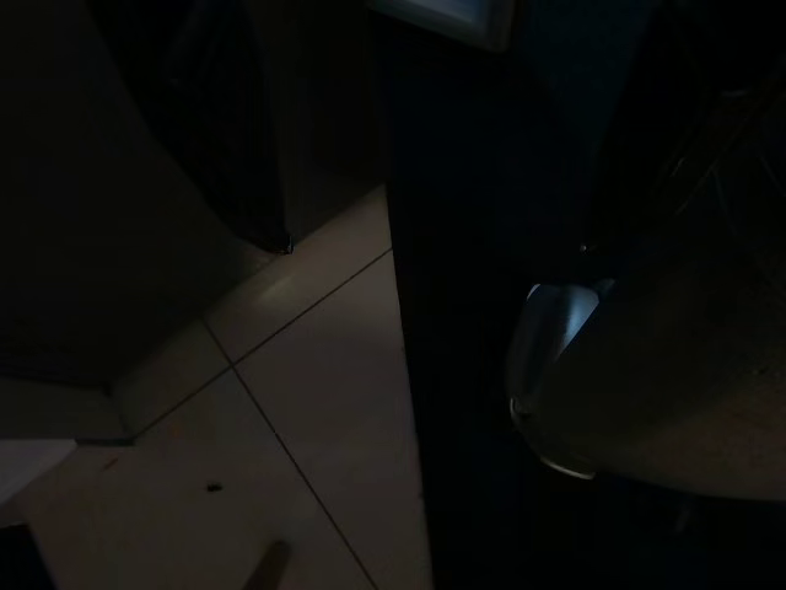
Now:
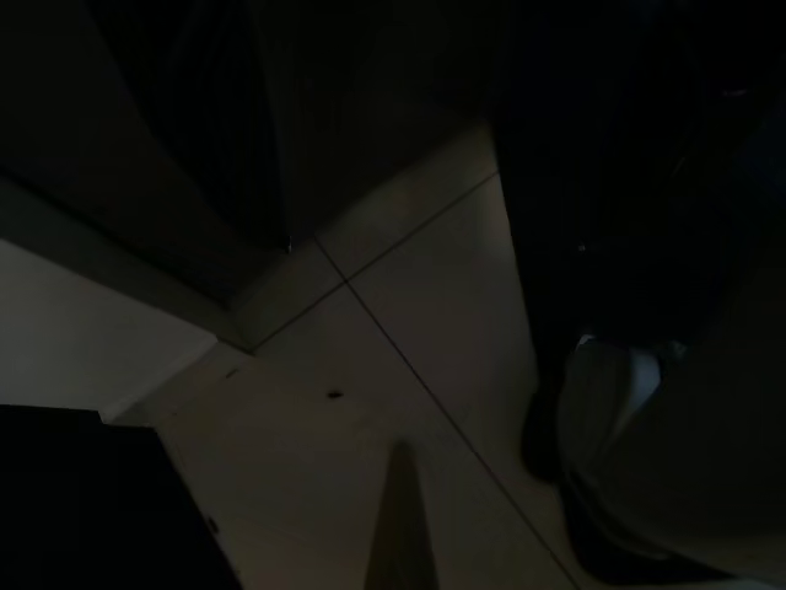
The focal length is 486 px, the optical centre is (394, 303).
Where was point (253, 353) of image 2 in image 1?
[134, 442]
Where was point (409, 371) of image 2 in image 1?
[290, 463]
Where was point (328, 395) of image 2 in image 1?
[207, 488]
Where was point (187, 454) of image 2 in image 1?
[60, 551]
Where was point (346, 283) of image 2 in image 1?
[233, 368]
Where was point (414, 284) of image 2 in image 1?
[300, 369]
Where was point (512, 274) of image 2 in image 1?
[399, 360]
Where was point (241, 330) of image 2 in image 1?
[123, 417]
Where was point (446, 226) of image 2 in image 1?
[335, 308]
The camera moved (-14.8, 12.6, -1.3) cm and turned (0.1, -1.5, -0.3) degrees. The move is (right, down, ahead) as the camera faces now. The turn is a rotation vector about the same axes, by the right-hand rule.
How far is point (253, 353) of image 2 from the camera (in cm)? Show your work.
Same point in image 1: (134, 442)
Lens distortion: small
Corrected for the turn = (134, 442) rotated by (-0.1, 1.5, 0.3) degrees = (149, 440)
Parallax in x = 149 − 253 = -104 px
Pixels from centre = 149 − 394 = -245 px
Depth = (focal length × move right − pixels from centre × move ahead) ÷ parallax = (486 × (-14.8) − (-245) × (-1.3)) ÷ (-104) = (-7192.8 − 318.5) ÷ (-104) = -7511.3 ÷ (-104) = 72.2 cm
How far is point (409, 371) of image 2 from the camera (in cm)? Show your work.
Same point in image 1: (290, 463)
Lens distortion: small
Corrected for the turn = (290, 463) rotated by (-0.1, 1.5, 0.3) degrees = (302, 463)
Parallax in x = 302 − 409 = -107 px
Pixels from centre = 302 − 394 = -92 px
Depth = (focal length × move right − pixels from centre × move ahead) ÷ parallax = (486 × (-14.8) − (-92) × (-1.3)) ÷ (-107) = (-7192.8 − 119.6) ÷ (-107) = -7312.4 ÷ (-107) = 68.3 cm
